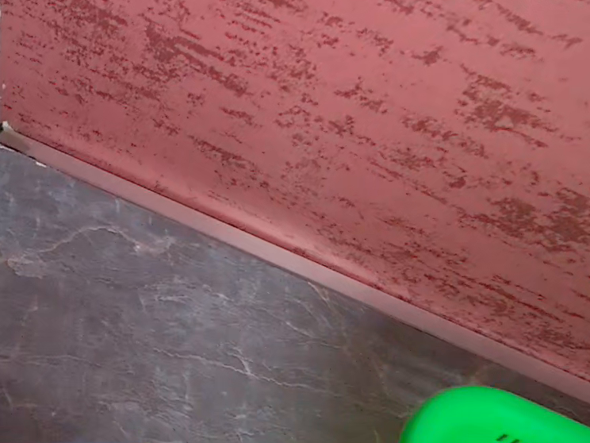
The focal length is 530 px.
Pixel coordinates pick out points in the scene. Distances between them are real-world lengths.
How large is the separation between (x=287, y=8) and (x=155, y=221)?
180 mm

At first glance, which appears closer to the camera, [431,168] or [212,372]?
[212,372]

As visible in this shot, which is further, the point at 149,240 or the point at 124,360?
the point at 149,240

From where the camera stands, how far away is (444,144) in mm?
398

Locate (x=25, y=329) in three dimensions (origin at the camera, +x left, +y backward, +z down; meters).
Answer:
(0.177, -0.322, 0.068)

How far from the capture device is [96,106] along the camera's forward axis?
1.342 feet

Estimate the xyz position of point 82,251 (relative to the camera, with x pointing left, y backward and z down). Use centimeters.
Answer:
(15.8, -37.5, 2.1)

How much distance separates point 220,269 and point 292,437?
0.416 ft

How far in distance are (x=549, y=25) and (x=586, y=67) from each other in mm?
34

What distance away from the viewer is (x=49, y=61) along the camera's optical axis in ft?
1.26

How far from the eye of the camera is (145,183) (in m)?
0.46

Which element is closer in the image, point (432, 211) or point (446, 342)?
point (432, 211)

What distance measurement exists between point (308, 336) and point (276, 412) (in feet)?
0.22

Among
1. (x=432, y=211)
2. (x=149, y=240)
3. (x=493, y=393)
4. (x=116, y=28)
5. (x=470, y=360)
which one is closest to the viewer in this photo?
(x=493, y=393)

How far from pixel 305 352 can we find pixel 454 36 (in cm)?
21.8

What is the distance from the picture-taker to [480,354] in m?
0.52

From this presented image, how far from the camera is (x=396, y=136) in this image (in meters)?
0.40

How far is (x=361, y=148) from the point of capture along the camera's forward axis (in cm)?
40.7

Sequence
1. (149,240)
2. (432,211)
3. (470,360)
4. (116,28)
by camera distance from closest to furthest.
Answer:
(116,28) → (149,240) → (432,211) → (470,360)

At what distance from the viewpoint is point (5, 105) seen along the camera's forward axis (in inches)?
16.47

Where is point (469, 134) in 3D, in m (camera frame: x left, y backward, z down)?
(-0.106, -0.390, -0.053)

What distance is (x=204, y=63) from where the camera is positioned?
0.37 m
